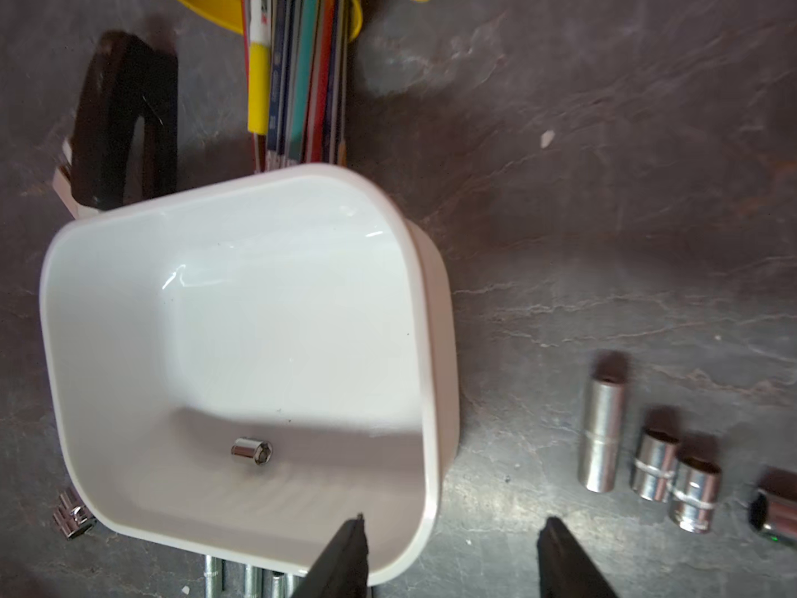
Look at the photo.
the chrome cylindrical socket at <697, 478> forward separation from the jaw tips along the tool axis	53 mm.
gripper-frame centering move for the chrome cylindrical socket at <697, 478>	103 mm right, then 33 mm down.
